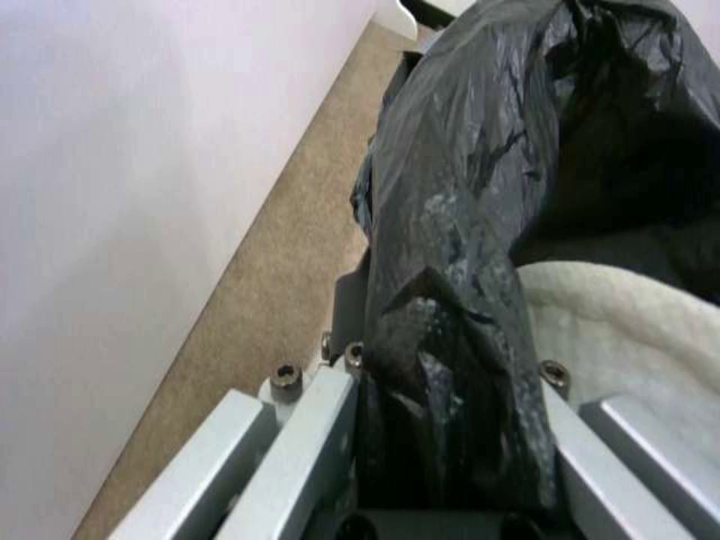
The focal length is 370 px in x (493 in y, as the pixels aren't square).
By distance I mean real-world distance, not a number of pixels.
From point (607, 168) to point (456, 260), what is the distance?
0.134m

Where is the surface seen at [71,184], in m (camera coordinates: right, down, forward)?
(-0.169, -0.037, 0.212)

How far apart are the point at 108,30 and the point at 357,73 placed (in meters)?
0.707

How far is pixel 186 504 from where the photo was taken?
0.068 metres

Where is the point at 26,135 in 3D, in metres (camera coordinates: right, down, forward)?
(-0.166, -0.050, 0.179)

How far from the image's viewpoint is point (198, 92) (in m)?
0.312

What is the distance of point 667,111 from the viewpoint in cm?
15.3

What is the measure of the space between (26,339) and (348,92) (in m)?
0.701

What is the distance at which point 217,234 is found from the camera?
16.71 inches

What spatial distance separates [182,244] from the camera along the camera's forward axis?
353mm

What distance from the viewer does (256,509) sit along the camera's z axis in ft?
0.216

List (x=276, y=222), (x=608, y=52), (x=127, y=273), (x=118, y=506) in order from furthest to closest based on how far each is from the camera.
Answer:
1. (x=276, y=222)
2. (x=118, y=506)
3. (x=127, y=273)
4. (x=608, y=52)

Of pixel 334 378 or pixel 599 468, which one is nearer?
pixel 599 468

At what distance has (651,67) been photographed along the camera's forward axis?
15.0cm

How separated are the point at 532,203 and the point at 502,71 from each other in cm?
3.2

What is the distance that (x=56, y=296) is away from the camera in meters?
0.222

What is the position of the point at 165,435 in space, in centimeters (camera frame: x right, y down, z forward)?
(-20.7, 13.3, 38.5)

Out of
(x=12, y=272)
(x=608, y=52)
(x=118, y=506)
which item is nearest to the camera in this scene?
(x=608, y=52)

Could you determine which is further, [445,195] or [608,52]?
[608,52]

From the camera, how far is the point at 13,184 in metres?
0.179

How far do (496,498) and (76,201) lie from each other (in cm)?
25.4

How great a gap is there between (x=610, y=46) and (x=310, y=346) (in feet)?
1.302

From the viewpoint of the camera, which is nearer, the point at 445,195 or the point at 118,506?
the point at 445,195
